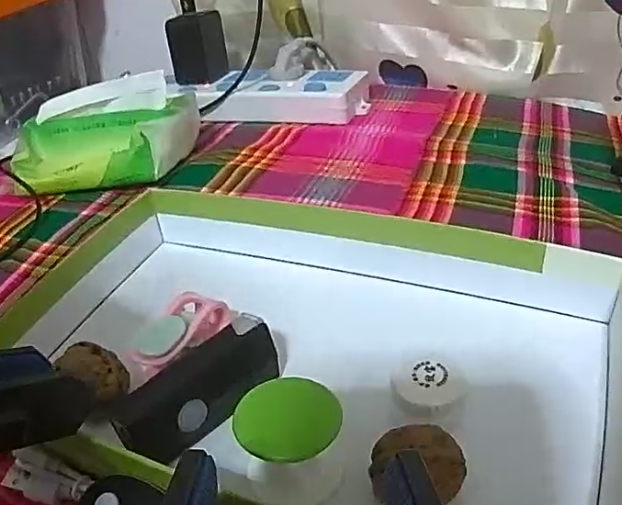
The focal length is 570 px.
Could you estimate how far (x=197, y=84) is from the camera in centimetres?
50.6

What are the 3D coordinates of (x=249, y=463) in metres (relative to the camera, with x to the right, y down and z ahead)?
(-0.021, 0.073, 0.186)

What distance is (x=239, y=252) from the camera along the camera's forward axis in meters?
0.296

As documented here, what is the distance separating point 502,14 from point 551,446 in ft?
1.313

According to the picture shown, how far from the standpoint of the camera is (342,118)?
0.452m

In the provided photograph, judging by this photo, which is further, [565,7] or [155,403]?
[565,7]

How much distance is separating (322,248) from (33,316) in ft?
0.457

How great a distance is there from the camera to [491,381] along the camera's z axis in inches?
8.24

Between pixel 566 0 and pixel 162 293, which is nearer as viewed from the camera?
pixel 162 293

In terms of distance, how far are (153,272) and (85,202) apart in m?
0.126

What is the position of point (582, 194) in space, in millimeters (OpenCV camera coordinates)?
(176, -42, 337)

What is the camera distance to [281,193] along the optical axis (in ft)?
1.175

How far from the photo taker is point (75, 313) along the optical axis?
0.256 meters

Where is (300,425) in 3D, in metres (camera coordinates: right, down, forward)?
(-0.003, 0.052, 0.164)

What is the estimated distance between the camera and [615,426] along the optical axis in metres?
0.170

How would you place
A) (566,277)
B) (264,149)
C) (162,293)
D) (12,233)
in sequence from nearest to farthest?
(566,277)
(162,293)
(12,233)
(264,149)

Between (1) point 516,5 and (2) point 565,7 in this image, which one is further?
(1) point 516,5

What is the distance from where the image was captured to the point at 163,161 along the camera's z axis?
37.6 cm

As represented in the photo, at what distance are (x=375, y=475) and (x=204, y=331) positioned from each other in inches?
3.62

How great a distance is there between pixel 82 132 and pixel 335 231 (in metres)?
0.244

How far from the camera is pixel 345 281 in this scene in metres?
0.270

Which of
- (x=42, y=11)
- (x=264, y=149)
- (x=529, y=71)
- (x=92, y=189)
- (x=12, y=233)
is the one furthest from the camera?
(x=42, y=11)

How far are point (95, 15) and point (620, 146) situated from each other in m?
0.588
